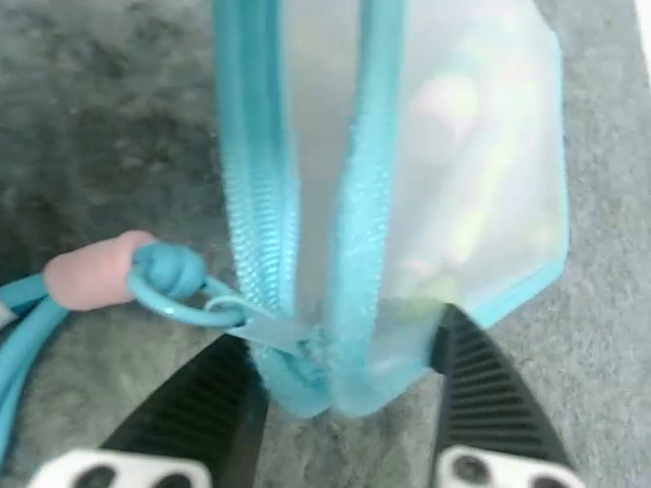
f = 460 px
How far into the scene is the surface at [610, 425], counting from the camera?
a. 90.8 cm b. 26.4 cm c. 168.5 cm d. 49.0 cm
b. 26.4 cm
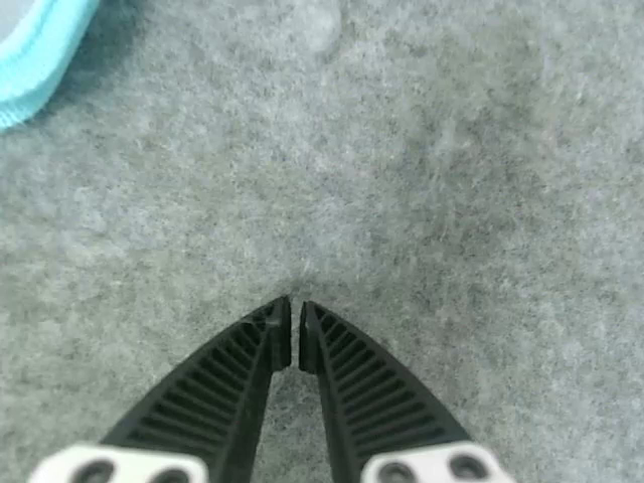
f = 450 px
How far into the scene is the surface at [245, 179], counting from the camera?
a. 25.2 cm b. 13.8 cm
b. 13.8 cm
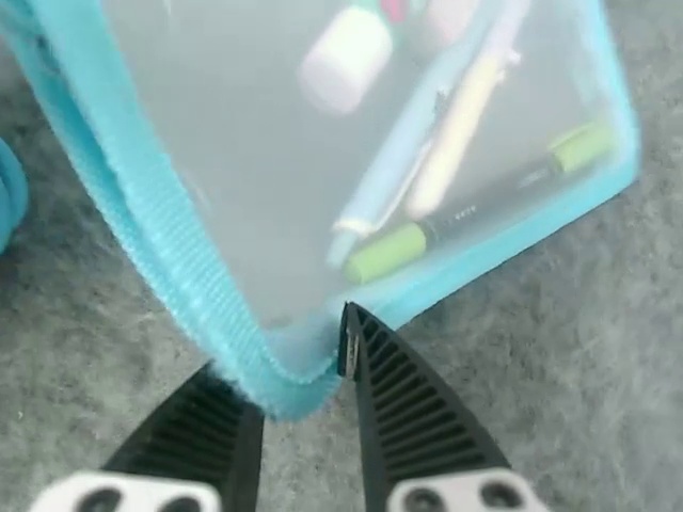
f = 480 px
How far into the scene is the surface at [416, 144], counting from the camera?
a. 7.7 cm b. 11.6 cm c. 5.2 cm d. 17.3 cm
d. 17.3 cm
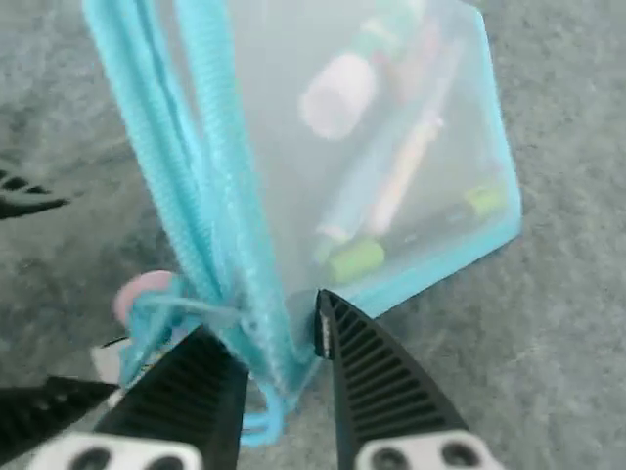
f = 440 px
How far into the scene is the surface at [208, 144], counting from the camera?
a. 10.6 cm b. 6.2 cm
a. 10.6 cm
